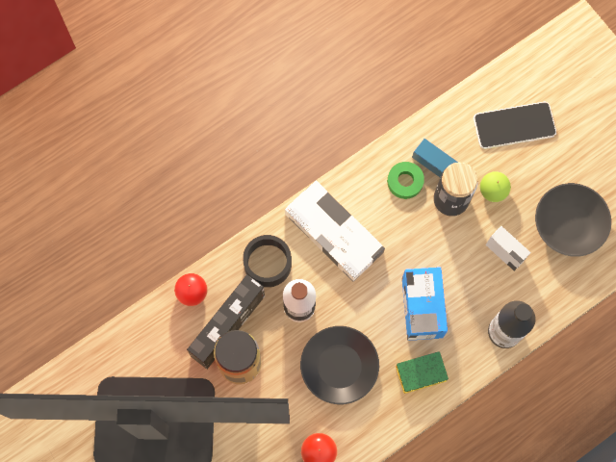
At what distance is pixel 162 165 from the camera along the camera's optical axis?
9.870ft

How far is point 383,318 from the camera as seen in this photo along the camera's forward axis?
2237mm

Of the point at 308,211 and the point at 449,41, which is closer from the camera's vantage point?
the point at 308,211

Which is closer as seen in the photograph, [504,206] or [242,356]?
[242,356]

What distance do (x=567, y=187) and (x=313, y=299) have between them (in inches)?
21.91

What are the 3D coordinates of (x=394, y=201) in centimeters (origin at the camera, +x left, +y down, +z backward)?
(-17.0, -5.8, -229.8)

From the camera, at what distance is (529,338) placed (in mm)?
2228

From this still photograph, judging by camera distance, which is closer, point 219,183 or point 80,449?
point 80,449

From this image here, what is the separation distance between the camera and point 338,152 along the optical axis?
3.020 metres

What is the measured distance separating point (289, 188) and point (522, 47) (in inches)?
32.41

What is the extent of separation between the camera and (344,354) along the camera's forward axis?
221.4 centimetres

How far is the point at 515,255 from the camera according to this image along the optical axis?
220.4 centimetres

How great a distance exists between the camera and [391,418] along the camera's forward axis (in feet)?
7.175

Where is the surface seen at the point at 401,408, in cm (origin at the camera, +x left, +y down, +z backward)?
(-17.6, 33.4, -219.2)

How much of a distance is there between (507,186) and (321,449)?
0.621 metres

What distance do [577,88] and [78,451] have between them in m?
1.215

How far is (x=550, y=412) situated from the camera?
9.346ft

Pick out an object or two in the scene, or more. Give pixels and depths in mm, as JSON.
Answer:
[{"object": "box", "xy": [507, 248], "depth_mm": 2208}]
